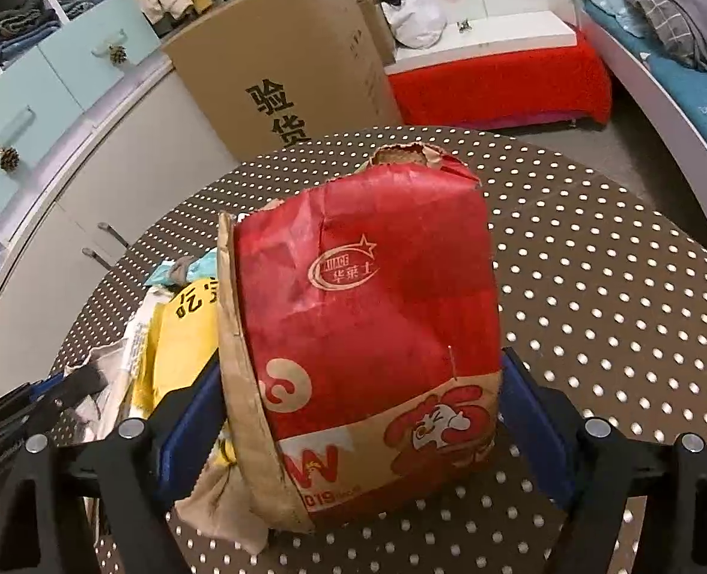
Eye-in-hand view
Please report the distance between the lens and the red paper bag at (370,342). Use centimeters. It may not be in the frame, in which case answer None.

8.9

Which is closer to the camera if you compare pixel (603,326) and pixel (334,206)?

pixel (334,206)

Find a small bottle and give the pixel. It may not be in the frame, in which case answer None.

None

